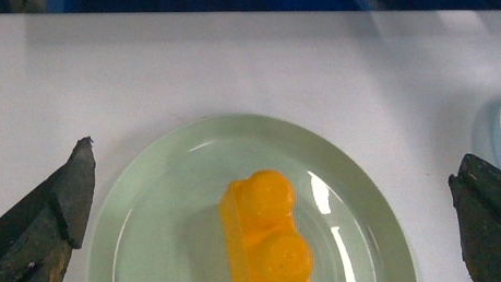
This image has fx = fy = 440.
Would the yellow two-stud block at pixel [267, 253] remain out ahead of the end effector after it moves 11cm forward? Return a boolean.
false
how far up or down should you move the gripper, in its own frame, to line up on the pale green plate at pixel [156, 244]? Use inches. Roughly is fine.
down: 5in
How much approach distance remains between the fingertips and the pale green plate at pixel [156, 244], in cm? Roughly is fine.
approximately 9cm
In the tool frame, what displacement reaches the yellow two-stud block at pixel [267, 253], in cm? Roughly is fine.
right: 1cm, down: 10cm, forward: 6cm
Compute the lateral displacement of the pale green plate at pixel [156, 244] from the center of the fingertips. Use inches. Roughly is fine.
left: 2in
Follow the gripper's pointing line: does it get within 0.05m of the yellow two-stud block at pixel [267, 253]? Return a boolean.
false
